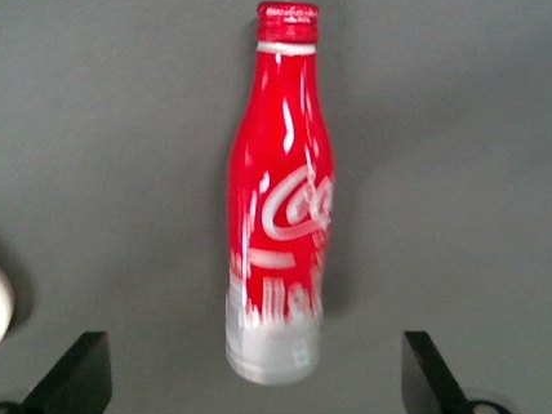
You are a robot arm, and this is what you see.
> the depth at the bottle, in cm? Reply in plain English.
From the viewpoint of this photo, the bottle is 21.6 centimeters away.
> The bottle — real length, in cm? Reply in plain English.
The physical length of the bottle comes to roughly 18.1 centimeters.
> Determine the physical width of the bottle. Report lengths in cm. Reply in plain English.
Side to side, the width of the bottle is about 4.8 centimeters.
